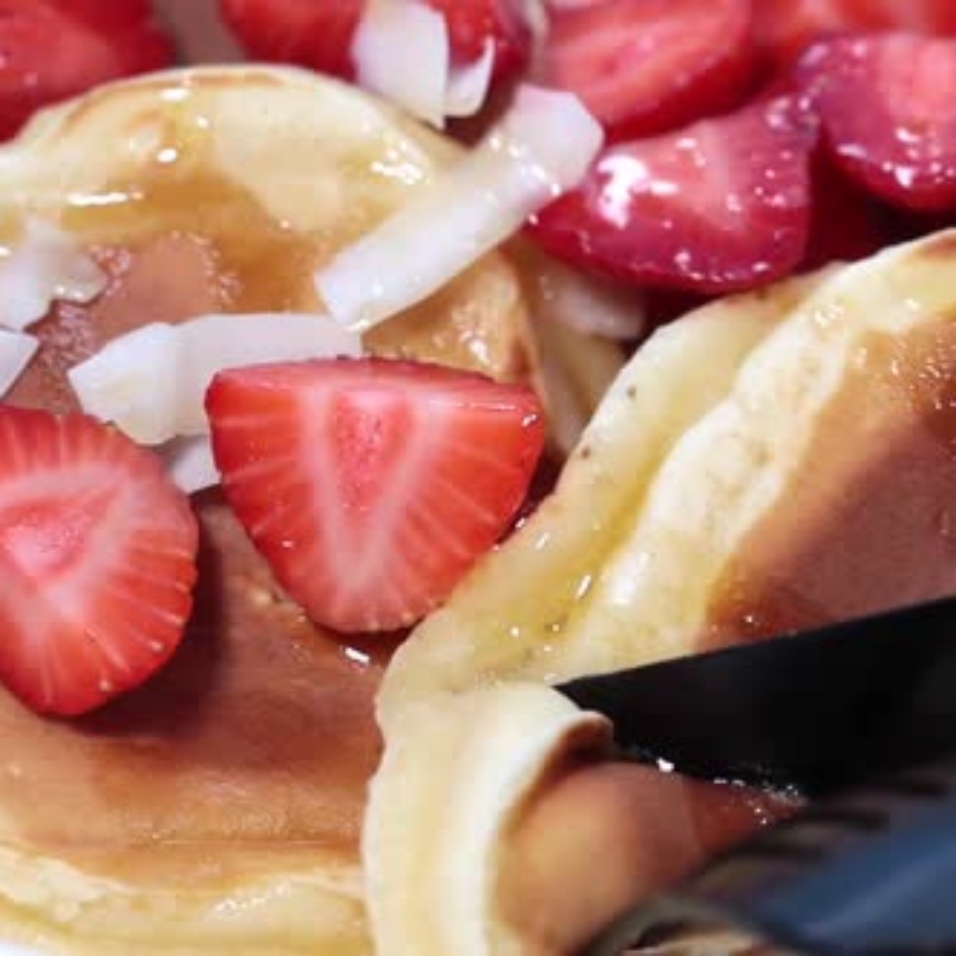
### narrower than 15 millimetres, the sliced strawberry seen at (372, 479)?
no

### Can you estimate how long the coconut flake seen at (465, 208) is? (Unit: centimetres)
3.1 centimetres

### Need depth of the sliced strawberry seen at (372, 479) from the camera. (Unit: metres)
0.237 metres

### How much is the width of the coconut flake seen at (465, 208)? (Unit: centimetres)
0.8 centimetres

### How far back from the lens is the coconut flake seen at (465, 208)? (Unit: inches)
10.3 inches

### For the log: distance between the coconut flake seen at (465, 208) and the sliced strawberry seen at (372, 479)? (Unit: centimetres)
3.7 centimetres

